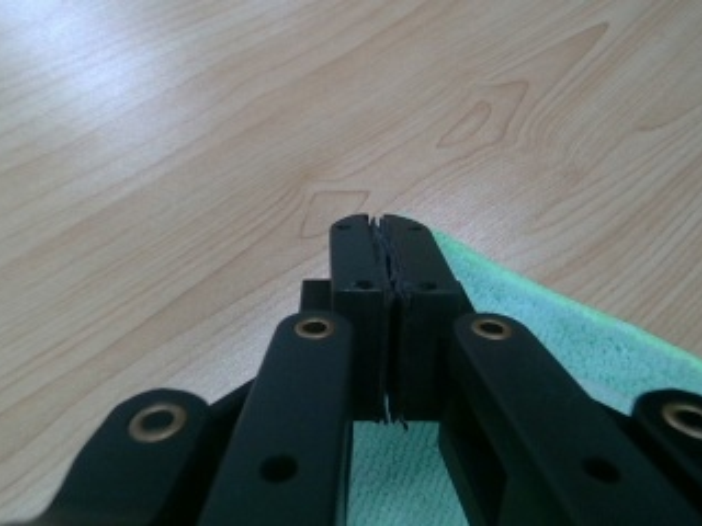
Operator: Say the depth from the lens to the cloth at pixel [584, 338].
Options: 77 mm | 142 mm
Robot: 142 mm
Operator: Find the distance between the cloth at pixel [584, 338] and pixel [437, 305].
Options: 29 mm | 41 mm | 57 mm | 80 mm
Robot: 80 mm
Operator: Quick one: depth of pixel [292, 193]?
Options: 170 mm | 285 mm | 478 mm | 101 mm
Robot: 170 mm
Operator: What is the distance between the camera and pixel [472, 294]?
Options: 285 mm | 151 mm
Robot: 151 mm
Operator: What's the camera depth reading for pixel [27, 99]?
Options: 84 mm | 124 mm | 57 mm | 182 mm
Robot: 182 mm
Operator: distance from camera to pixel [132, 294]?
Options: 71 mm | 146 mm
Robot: 146 mm
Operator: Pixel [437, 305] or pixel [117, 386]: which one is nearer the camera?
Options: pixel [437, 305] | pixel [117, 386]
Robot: pixel [437, 305]
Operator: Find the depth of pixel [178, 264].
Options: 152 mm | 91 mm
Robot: 152 mm
